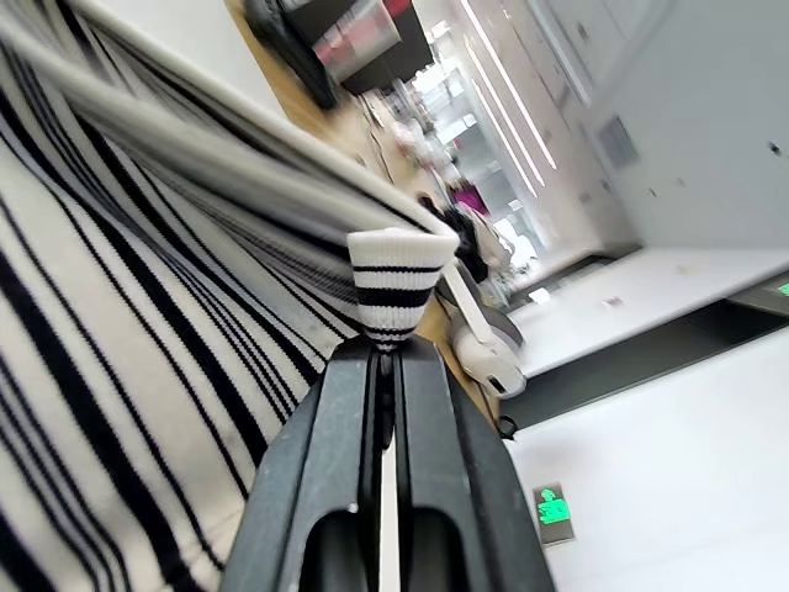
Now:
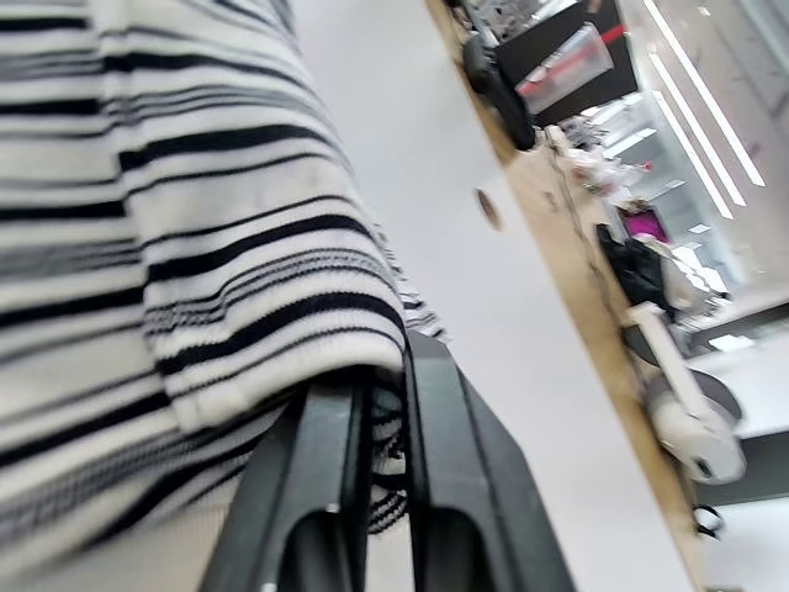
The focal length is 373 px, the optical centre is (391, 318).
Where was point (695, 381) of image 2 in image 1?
[483, 314]
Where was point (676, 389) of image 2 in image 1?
[469, 322]
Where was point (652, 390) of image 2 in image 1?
[455, 326]
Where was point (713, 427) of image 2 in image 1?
[496, 349]
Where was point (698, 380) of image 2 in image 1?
[485, 313]
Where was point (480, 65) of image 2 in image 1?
[264, 18]
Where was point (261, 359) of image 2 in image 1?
out of view
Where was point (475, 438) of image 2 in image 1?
on the gripper
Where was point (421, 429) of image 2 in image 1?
on the gripper
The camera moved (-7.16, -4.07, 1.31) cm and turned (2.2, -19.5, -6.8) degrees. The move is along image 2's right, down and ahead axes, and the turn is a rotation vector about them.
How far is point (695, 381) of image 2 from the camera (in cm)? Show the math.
In image 1: (483, 314)
Lens distortion: small
With the camera's turn undone = (483, 314) rotated by (-2.2, 19.5, 6.8) degrees = (635, 350)
Shift in x = 635 - 695 = -60 px
Pixels from centre = 635 - 391 = 244 px
Depth = (focal length * move right - pixels from centre * move ahead) / shift = (373 * (-7.16) - 244 * 1.31) / (-60) = (-2670.68 - 319.64) / (-60) = -2990.32 / (-60) = 49.8 cm
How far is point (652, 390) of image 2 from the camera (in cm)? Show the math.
In image 1: (455, 326)
Lens distortion: small
With the camera's turn undone = (455, 326) rotated by (-2.2, 19.5, 6.8) degrees = (597, 359)
Shift in x = 597 - 652 = -55 px
Pixels from centre = 597 - 391 = 206 px
Depth = (focal length * move right - pixels from centre * move ahead) / shift = (373 * (-7.16) - 206 * 1.31) / (-55) = (-2670.68 - 269.86) / (-55) = -2940.54 / (-55) = 53.5 cm
